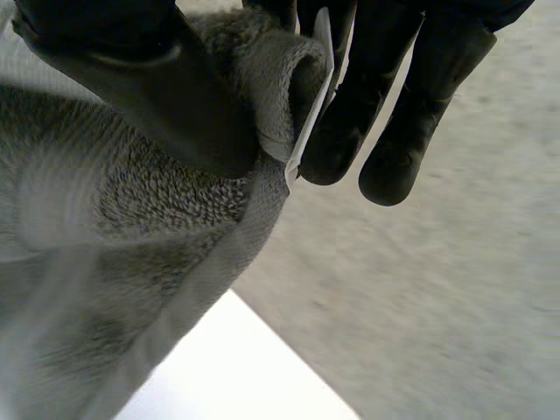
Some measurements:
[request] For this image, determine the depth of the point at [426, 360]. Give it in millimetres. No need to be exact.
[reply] 647
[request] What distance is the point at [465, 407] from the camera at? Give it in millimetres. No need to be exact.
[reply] 634
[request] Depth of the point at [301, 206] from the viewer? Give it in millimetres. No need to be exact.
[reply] 691
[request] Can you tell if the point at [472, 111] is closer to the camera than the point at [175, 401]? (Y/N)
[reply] N
